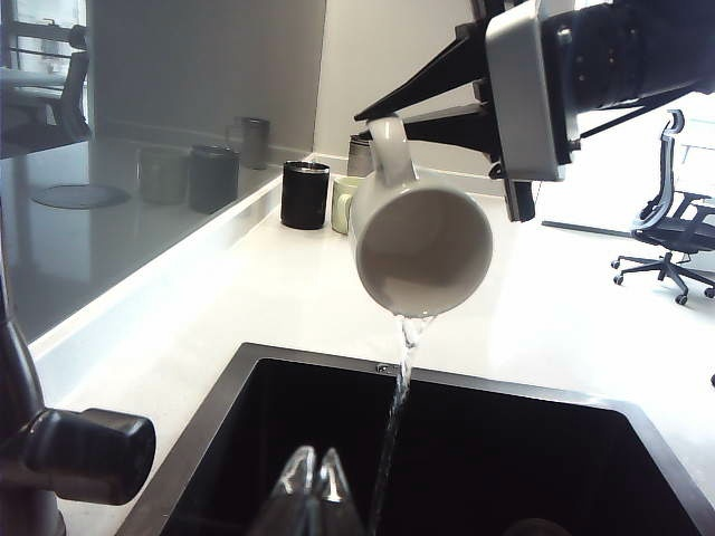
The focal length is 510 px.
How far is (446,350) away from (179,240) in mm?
350

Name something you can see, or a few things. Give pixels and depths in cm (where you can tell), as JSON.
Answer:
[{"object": "sink", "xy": [503, 470], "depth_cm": 49.8}, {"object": "office chair", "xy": [670, 223], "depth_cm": 295.4}, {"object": "mug", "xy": [423, 239], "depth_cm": 34.7}, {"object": "pale cup", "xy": [341, 203]}]

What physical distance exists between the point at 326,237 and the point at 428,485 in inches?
19.61

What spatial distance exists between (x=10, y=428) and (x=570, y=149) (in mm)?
302

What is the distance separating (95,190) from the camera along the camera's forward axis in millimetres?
443

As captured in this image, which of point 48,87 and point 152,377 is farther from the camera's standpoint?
point 152,377

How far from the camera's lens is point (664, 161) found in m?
3.015

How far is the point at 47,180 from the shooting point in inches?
15.00

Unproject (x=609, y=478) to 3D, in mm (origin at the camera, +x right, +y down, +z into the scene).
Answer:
(219, 189, 461)

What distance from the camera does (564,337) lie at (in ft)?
2.088

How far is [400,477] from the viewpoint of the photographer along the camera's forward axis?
0.513 m

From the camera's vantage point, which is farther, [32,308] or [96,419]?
[32,308]

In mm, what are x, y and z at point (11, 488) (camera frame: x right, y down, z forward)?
(-176, 109, 250)

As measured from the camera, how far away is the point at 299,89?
44.86 inches

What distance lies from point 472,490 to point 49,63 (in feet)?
1.694

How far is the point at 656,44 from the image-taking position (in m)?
0.277

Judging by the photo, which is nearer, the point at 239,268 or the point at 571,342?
the point at 571,342

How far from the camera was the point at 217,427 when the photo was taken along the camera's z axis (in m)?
0.392
